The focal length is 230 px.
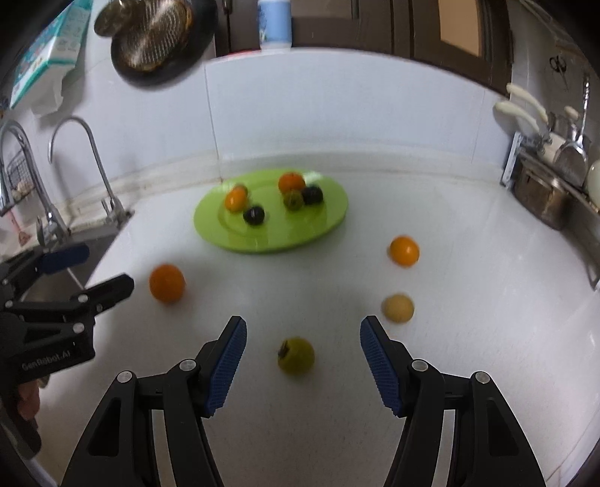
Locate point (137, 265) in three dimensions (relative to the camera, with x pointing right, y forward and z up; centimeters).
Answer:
(-22.6, 25.6, -1.1)

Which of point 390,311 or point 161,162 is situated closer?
point 390,311

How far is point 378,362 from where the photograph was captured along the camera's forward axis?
8.6cm

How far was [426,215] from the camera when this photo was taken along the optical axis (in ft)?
1.031

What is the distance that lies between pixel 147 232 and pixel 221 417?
30.5cm

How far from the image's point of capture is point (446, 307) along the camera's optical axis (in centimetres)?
19.6

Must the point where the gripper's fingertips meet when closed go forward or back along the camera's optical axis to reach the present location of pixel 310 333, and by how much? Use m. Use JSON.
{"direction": "forward", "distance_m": 0.058}

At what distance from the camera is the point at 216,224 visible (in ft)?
0.954

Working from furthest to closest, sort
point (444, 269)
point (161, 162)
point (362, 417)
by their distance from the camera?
point (161, 162) → point (444, 269) → point (362, 417)

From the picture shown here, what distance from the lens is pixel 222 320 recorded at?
19.8 cm

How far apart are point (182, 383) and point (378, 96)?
1.549ft

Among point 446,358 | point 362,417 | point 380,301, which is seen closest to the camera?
point 362,417

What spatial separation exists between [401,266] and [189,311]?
22.8cm

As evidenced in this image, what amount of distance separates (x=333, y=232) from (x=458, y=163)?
1.277 ft

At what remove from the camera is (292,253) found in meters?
0.261

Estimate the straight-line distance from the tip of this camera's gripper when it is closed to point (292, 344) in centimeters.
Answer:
3.8

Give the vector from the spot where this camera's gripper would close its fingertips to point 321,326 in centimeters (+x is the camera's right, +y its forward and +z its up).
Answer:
(1.4, 6.3, -2.3)

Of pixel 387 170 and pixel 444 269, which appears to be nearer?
pixel 444 269

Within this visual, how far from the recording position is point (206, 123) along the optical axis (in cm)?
35.2

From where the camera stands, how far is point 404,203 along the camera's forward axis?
1.111 ft

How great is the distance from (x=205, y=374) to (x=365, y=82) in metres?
0.459

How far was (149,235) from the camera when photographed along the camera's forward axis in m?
0.306

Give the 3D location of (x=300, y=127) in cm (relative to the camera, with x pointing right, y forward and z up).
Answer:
(-0.5, 37.9, 23.9)

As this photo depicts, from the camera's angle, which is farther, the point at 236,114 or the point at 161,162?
the point at 161,162

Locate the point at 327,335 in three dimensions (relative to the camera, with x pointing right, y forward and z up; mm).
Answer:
(21, 186, -65)

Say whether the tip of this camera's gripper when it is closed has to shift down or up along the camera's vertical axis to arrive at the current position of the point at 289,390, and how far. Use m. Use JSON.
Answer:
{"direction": "down", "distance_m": 0.062}
